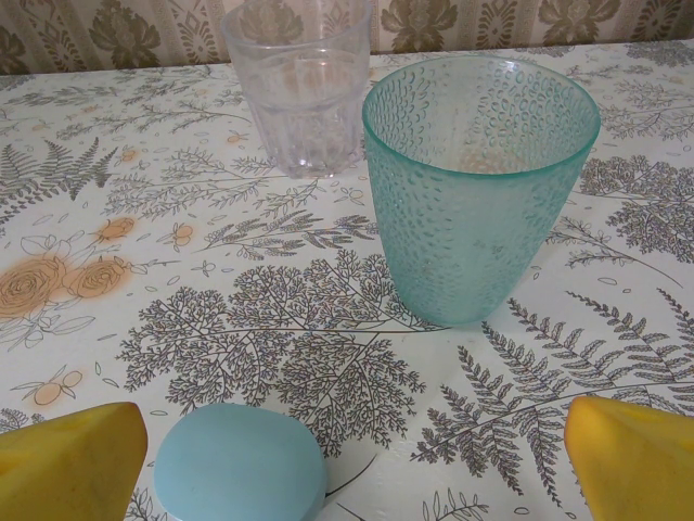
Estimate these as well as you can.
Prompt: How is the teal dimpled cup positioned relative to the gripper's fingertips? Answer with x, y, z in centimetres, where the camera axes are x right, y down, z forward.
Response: (3.5, -5.5, 2.7)

